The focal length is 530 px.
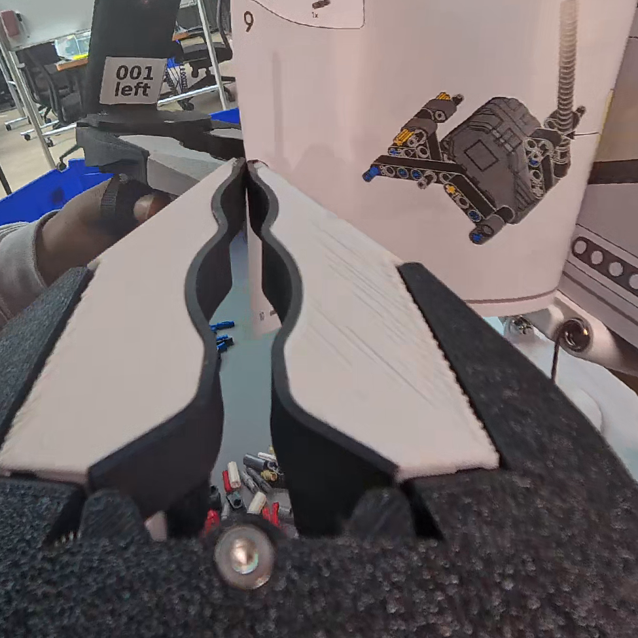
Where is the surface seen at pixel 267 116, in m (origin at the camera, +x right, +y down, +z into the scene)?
(-0.016, -0.062, 0.150)

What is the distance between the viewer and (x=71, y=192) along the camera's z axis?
2.419 ft

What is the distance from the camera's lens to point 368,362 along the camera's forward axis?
8.2cm

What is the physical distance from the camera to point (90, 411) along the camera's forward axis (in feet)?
0.231

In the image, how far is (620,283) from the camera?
0.190m

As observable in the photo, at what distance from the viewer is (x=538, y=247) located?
0.606ft

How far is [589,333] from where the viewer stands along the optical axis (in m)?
0.194

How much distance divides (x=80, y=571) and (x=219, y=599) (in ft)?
0.045

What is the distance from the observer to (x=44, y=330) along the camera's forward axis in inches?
3.11

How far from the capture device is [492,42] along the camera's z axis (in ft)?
0.510

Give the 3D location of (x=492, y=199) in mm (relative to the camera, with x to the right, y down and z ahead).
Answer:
(55, -41, 176)

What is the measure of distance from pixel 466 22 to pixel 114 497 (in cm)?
15.8

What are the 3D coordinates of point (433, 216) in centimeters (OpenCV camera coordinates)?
(3.6, -3.6, 17.6)

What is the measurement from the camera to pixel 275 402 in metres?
0.079
